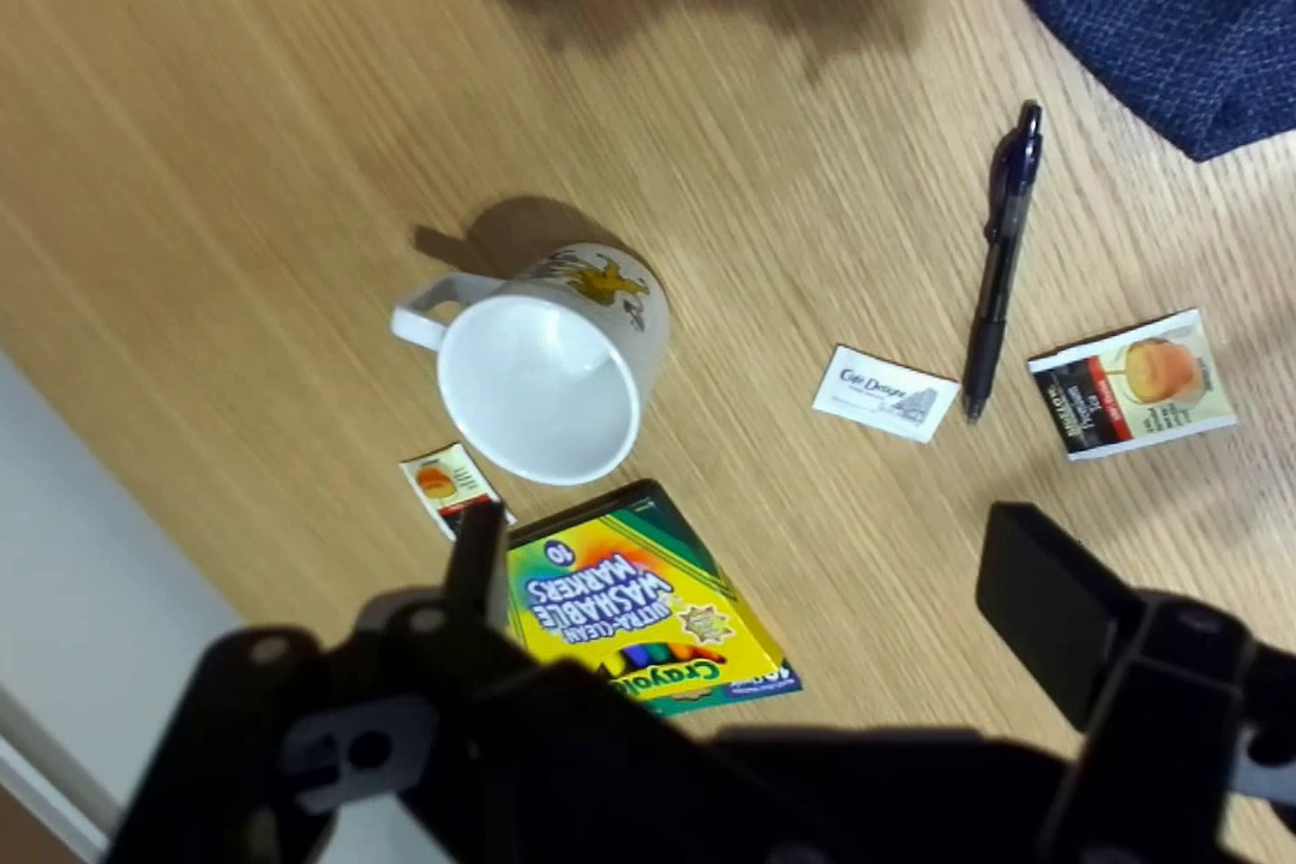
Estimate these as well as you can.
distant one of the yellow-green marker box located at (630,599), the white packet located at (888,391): the yellow-green marker box
